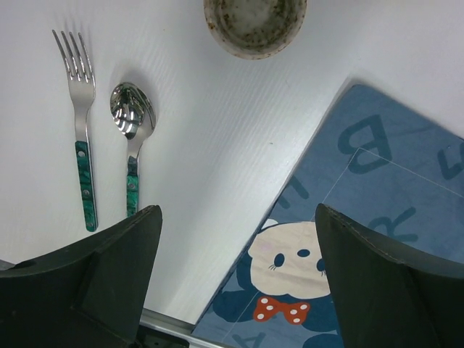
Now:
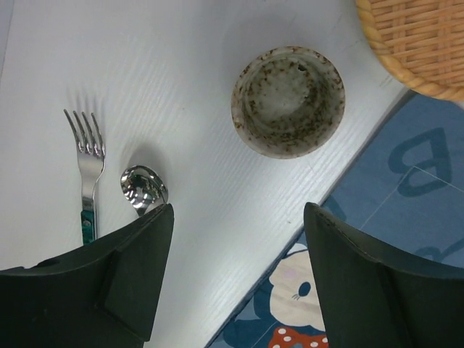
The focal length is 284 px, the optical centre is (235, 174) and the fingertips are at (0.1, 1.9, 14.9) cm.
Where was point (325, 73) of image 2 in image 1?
out of view
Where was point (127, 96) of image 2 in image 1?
[111, 15]
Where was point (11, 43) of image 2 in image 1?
out of view
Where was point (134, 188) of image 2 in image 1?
[122, 105]
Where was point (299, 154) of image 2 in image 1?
[269, 53]
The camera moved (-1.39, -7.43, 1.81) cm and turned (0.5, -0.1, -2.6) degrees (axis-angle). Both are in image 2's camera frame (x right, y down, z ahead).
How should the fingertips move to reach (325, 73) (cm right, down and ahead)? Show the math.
Same point in image 1: out of view, so can't triangulate
Estimated depth ≈ 18.1 cm
Right of the camera = (x − centre x) × depth / focal length = (325 − 235) × 18.1 / 284 = 5.7 cm
Down from the camera = (y − centre y) × depth / focal length = (73 − 174) × 18.1 / 284 = -6.4 cm
From the fingertips = (right, down, depth) − fingertips = (5.7, -6.4, 18.1) − (0.1, 1.9, 14.9) = (5.6, -8.3, 3.2) cm
Between the fingers? no
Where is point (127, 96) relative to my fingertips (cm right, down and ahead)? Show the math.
Same point in image 1: (111, 15)
Lens distortion: small
Corrected for the turn = (111, 15) rotated by (-0.5, 0.1, 2.6) degrees = (119, 13)
Disparity in y = 13 − 96 = -83 px
Pixels from centre = 13 − 174 = -161 px
Depth = (focal length × move down − pixels from centre × move ahead) / disparity = (284 × (-7.43) − (-161) × 1.81) / (-83) = (-2110.12 − (-291.41)) / (-83) = -1818.71 / (-83) = 21.9 cm
Right of the camera = (x − centre x) × depth / focal length = (127 − 235) × 21.9 / 284 = -8.3 cm
Down from the camera = (y − centre y) × depth / focal length = (96 − 174) × 21.9 / 284 = -6.0 cm
From the fingertips = (right, down, depth) − fingertips = (-8.3, -6.0, 21.9) − (0.1, 1.9, 14.9) = (-8.4, -7.9, 7.0) cm
Between the fingers? no
